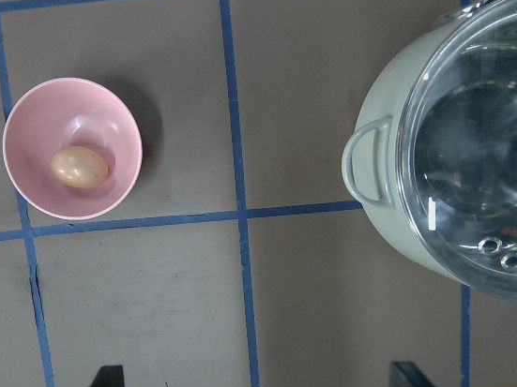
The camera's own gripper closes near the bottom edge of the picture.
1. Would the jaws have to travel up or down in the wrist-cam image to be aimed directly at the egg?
Up.
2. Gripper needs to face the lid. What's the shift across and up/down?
22 cm to the right, then 11 cm up.
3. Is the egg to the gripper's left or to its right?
Left.
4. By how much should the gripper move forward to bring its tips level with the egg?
About 28 cm.
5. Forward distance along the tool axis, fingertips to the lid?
About 27 cm.
